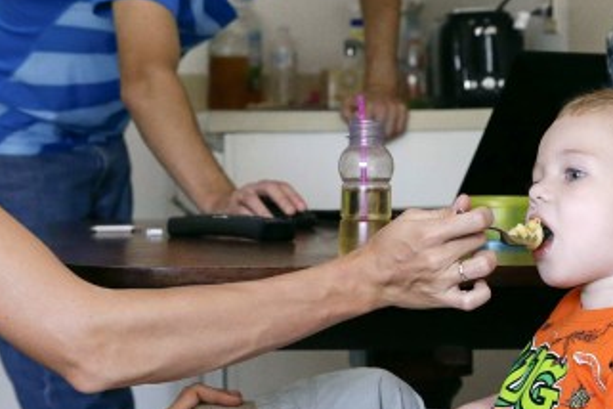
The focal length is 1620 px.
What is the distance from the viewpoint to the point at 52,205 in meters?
2.65

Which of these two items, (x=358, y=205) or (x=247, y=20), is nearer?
(x=358, y=205)

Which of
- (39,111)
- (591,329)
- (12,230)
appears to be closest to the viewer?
(12,230)

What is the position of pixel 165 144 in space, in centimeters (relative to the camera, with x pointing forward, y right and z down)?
(230, -20, -9)

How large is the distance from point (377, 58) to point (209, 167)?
0.79m

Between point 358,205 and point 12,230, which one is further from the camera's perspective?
point 358,205

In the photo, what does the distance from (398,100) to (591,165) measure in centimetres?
144

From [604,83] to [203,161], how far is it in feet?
1.84

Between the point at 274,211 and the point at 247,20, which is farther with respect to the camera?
the point at 247,20

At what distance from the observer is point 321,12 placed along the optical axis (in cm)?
428

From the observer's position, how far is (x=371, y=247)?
129cm

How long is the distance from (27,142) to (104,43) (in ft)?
0.69

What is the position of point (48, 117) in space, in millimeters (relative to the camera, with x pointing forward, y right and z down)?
(2656, -425, -143)

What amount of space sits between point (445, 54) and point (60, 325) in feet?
7.47

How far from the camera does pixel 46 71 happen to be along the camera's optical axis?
104 inches

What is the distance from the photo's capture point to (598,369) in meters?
1.41

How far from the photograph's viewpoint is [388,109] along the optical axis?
289cm

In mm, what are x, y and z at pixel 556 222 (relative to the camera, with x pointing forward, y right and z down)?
(1524, 232, 17)

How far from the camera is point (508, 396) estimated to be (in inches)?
59.3

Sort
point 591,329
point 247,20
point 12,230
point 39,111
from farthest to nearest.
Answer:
point 247,20 > point 39,111 > point 591,329 > point 12,230

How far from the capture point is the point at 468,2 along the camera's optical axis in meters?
3.78

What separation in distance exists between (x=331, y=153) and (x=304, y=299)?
1.77 meters

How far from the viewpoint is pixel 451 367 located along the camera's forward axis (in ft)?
8.37
